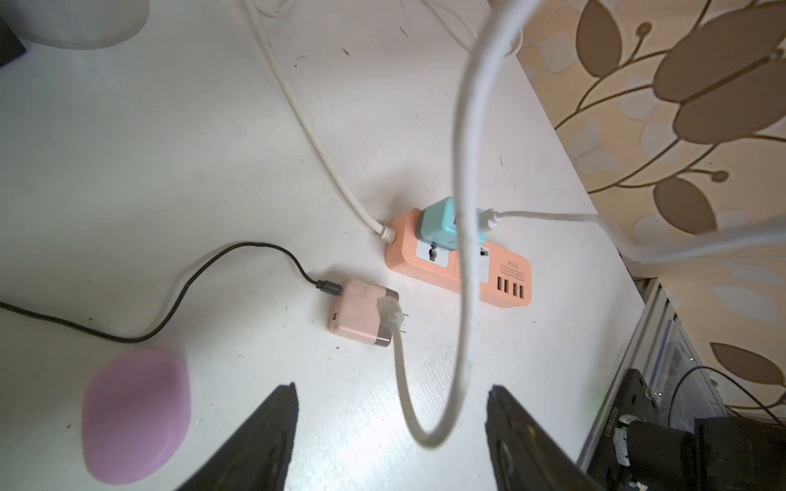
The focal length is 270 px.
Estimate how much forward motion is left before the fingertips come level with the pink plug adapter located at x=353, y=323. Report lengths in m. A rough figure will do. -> 0.09 m
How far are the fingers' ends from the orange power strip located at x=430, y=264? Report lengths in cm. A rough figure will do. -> 15 cm
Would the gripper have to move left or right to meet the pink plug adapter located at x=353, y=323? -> left
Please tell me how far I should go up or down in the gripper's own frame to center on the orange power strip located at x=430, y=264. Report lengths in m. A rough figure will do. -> down: 0.03 m
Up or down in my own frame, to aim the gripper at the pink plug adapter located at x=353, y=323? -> down
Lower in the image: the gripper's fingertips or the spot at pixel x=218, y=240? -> the gripper's fingertips
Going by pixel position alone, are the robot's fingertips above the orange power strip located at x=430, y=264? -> no
